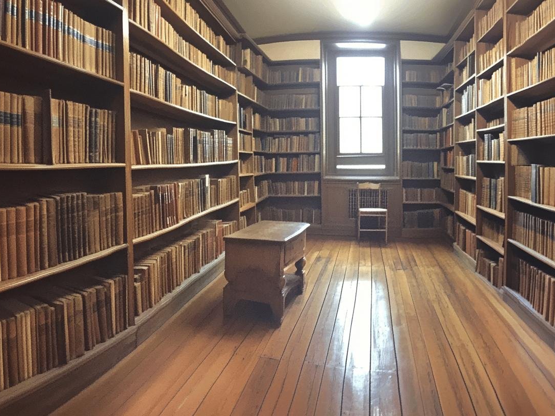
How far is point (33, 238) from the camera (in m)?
1.78
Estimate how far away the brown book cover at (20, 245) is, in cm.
173.1
